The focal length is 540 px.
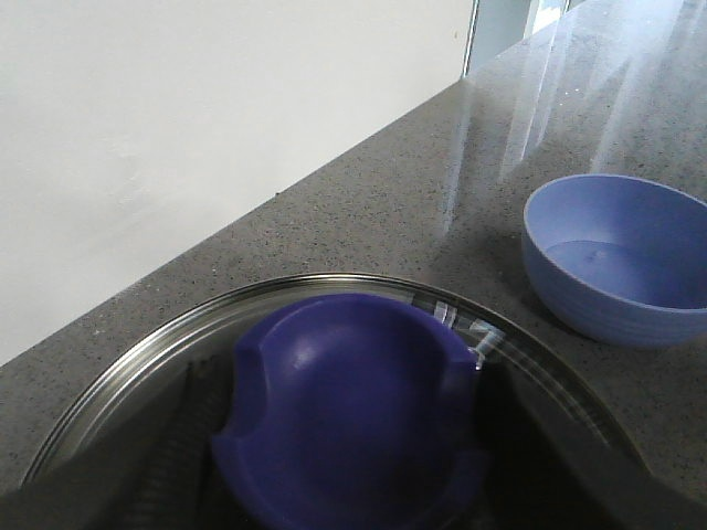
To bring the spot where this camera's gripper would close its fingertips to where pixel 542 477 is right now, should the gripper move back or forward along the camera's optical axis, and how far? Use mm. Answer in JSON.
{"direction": "back", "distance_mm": 35}

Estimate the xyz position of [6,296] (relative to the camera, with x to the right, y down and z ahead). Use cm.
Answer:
(-21.1, 3.2, 33.3)

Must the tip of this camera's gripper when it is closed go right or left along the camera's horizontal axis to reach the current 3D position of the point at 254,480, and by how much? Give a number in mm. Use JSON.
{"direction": "left", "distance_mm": 19}

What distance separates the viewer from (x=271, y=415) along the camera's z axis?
0.394 ft

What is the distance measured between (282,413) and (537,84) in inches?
27.41

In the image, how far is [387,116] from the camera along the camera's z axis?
0.616 m

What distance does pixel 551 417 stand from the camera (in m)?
0.089

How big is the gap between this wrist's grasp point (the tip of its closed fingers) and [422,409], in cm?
1.8

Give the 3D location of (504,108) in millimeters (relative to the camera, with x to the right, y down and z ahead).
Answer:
(182, -163, 663)

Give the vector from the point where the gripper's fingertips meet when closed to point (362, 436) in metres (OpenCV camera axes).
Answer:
(0.002, 0.009, 0.004)

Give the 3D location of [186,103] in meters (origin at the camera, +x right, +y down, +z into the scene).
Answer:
(-0.117, -0.097, 0.380)

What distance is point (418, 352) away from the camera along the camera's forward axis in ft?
0.428

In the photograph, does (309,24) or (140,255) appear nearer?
(140,255)

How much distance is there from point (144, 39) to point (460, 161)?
13.16 inches

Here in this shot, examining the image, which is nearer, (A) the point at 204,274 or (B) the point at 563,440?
(B) the point at 563,440

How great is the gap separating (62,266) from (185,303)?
3.29 inches

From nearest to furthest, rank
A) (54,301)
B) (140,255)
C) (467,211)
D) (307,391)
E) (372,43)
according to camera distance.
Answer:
(307,391), (54,301), (140,255), (467,211), (372,43)

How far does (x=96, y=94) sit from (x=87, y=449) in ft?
0.973

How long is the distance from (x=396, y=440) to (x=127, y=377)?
0.323ft

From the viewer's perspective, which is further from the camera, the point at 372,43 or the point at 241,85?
the point at 372,43

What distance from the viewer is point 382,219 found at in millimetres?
488

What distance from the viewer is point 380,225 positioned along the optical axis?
0.480 m

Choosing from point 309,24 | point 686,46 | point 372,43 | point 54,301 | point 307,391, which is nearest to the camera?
point 307,391

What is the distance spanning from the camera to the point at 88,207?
35.2 centimetres

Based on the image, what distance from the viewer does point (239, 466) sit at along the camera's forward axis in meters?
0.107

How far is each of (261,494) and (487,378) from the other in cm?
4.9

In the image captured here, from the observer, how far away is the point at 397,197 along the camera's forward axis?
0.514m
